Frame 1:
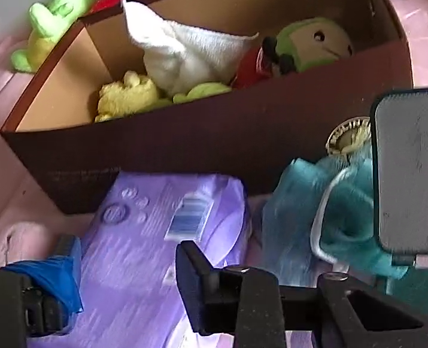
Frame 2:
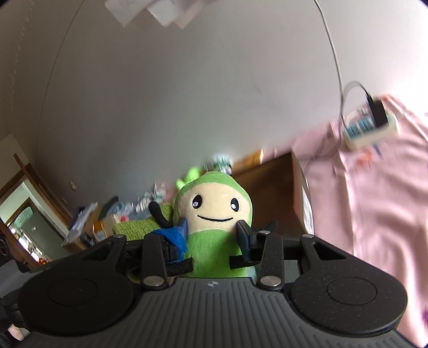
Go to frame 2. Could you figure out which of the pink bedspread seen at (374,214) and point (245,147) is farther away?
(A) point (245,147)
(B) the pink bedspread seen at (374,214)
A
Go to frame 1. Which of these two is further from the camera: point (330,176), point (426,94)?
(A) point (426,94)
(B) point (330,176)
B
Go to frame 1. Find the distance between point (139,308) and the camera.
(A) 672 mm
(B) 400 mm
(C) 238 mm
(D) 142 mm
C
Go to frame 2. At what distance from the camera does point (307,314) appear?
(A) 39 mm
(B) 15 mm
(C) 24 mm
A
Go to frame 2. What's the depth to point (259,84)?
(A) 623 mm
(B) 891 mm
A
